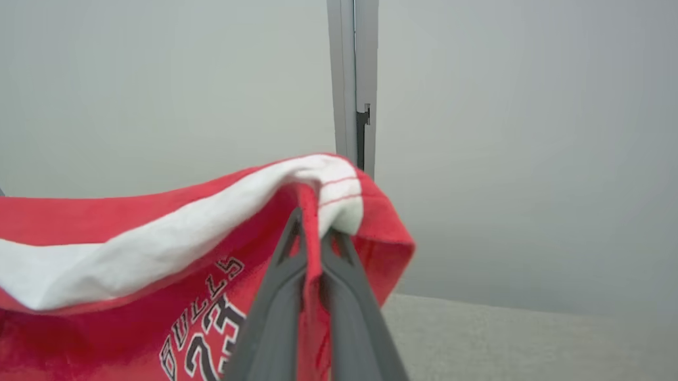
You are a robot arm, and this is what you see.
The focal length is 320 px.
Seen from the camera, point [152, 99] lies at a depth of 58 centimetres.
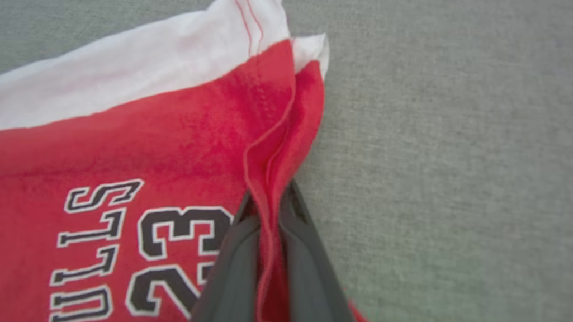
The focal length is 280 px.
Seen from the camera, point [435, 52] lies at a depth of 12 centimetres.
